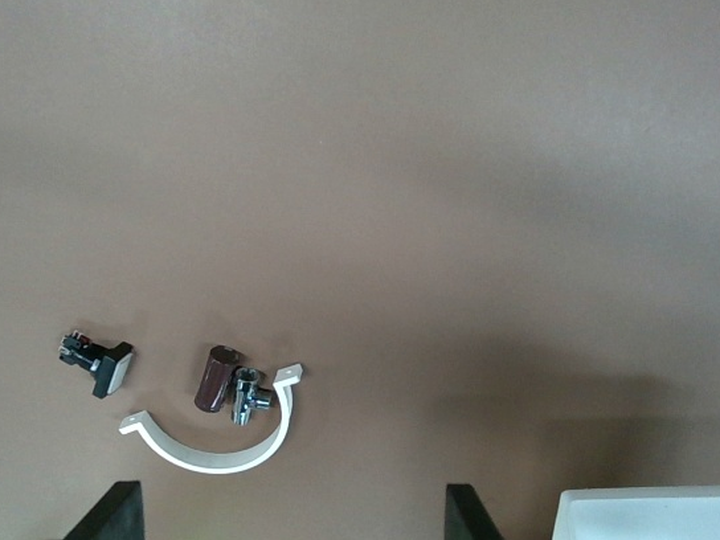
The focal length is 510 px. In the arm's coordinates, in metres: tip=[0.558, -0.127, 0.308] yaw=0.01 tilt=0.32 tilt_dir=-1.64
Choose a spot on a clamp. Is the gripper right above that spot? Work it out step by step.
Clamp: pixel (216, 459)
Where the gripper would land: (322, 247)
Offset right in the picture ≈ -0.118 m
Offset up in the picture ≈ -0.233 m
Picture right, in the arm's axes = (cos(yaw), sin(yaw)) = (cos(0.01), sin(0.01)) = (1.000, 0.010)
Picture up, in the arm's axes = (-sin(yaw), cos(yaw)) = (-0.010, 1.000)
Move = offset right × picture right + offset up × picture up = -0.118 × (1.000, 0.010) + (-0.233) × (-0.010, 1.000) = (-0.116, -0.234) m
New position = tip + move = (0.558, -0.127) + (-0.116, -0.234) = (0.442, -0.361) m
Distance to move = √((-0.116)² + (-0.234)²) = 0.261 m
Lined up (within 0.02 m)? 0.261 ≥ 0.02, so no
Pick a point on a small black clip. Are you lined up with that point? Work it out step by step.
Small black clip: pixel (103, 363)
Where the gripper would land: (322, 247)
Offset right in the picture ≈ -0.206 m
Offset up in the picture ≈ -0.104 m
Picture right, in the arm's axes = (cos(yaw), sin(yaw)) = (cos(0.01), sin(0.01)) = (1.000, 0.010)
Picture up, in the arm's axes = (-sin(yaw), cos(yaw)) = (-0.010, 1.000)
Move = offset right × picture right + offset up × picture up = -0.206 × (1.000, 0.010) + (-0.104) × (-0.010, 1.000) = (-0.205, -0.106) m
New position = tip + move = (0.558, -0.127) + (-0.205, -0.106) = (0.353, -0.233) m
Distance to move = √((-0.205)² + (-0.106)²) = 0.231 m
Lined up (within 0.02 m)? 0.231 ≥ 0.02, so no
